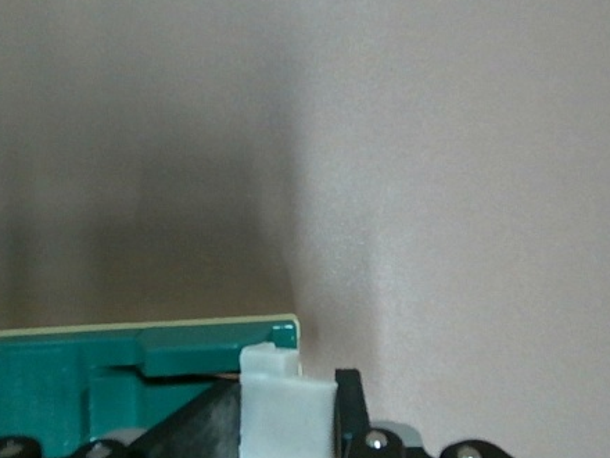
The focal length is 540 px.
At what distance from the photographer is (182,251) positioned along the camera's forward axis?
0.661ft

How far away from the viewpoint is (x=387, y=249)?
0.682 ft

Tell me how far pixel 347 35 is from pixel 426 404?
0.482 feet

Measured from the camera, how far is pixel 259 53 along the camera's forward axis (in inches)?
8.06

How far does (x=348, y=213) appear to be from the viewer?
0.678 ft

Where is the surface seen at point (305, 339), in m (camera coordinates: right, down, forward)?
(0.000, 0.042, 0.205)

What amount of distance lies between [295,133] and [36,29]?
0.103m

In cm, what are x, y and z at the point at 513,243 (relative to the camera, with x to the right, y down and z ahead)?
(8.3, 0.6, 21.2)

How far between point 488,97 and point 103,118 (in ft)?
0.491

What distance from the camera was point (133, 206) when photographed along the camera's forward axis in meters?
0.200

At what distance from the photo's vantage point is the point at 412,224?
20.9 centimetres

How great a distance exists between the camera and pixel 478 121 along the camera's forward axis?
0.694 feet

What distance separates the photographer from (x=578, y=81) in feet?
0.707

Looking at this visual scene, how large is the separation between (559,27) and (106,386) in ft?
0.713

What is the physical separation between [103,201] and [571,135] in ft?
0.611

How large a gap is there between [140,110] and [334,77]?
7.5 centimetres

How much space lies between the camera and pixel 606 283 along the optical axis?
0.706ft

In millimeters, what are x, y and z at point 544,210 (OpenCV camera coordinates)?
(96, -8, 213)
